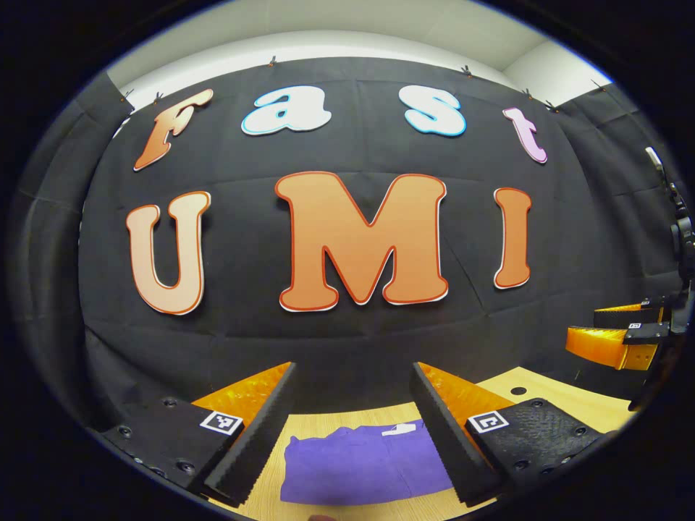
* **Euclidean the small white tag located at column 399, row 430–the spot at pixel column 309, row 378:** 290 millimetres.
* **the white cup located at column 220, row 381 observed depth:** No white cup in view.
